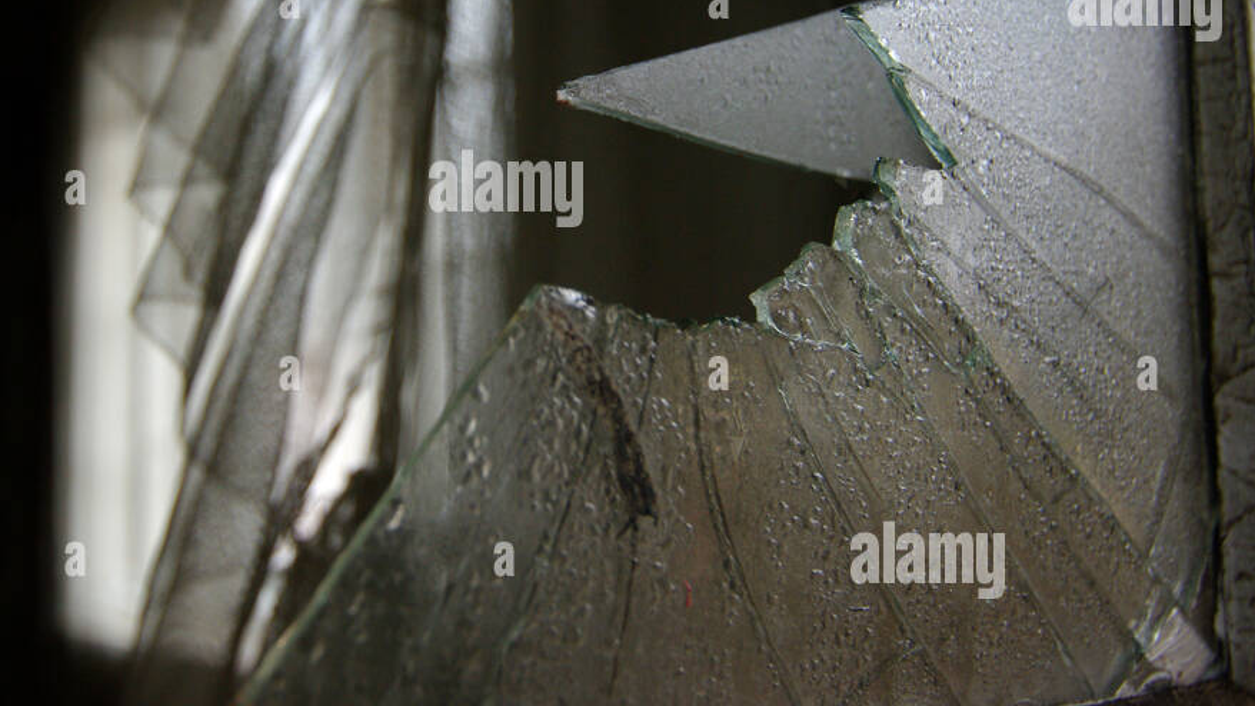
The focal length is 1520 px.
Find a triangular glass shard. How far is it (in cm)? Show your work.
Position in the image: (771, 99)
Edges: (559, 92), (908, 113)
Size in the image = sqrt((908 - 559)^2 + (113 - 92)^2) = 350 px
True size ≈ 11.0 cm
Distance from the camera = focal length * true size / size in the image = 1520 * 11.0 / 350 = 47.8 cm
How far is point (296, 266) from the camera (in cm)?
39.0
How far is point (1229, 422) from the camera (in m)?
0.583
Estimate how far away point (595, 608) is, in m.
0.409
